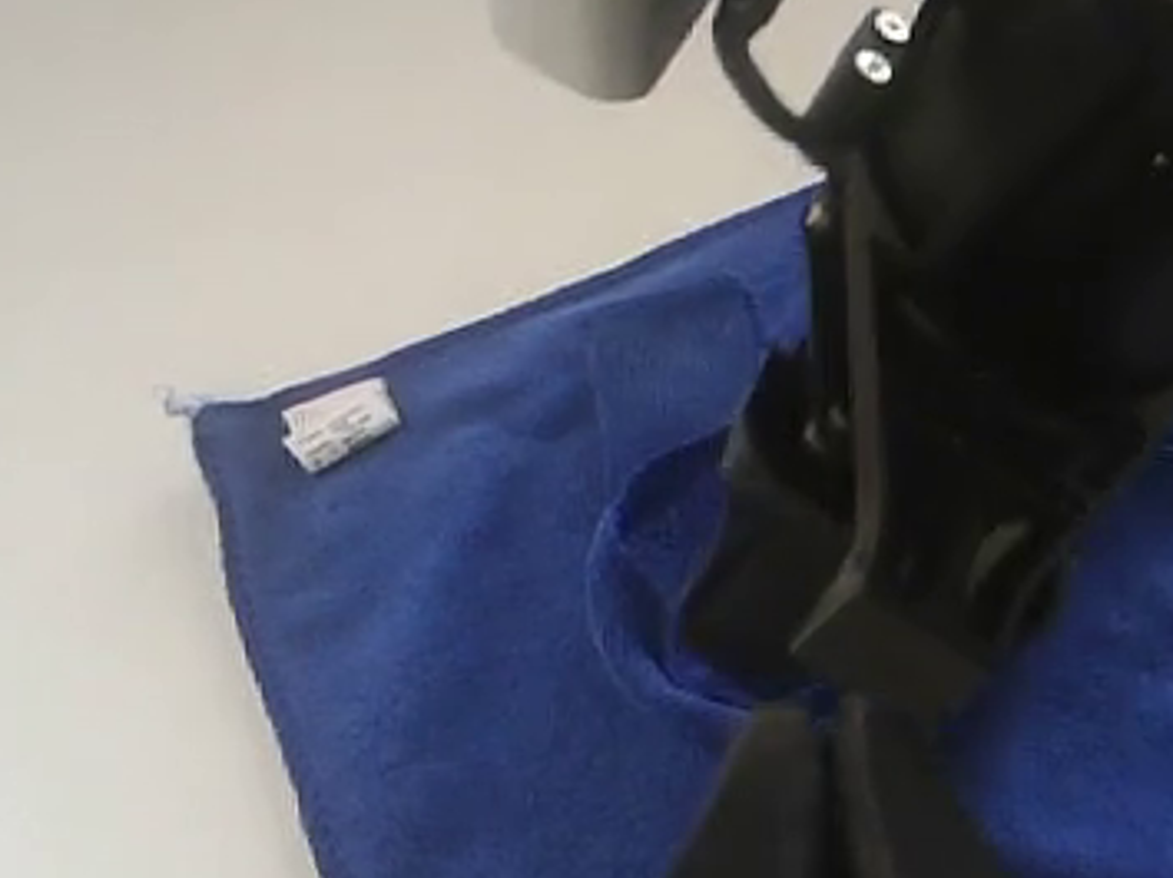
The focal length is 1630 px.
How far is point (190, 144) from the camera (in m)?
0.491
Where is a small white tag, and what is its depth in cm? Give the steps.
Location: (339, 429)
Edges: (283, 446), (395, 406)
Span in the image = √((395 - 283)² + (446 - 406)²) = 119 px
Actual span ≈ 2.9 cm
Distance from the camera = focal length · actual span / span in the image = 1630 · 2.9 / 119 = 39.7 cm
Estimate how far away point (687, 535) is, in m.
0.393
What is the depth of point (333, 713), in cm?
36.6
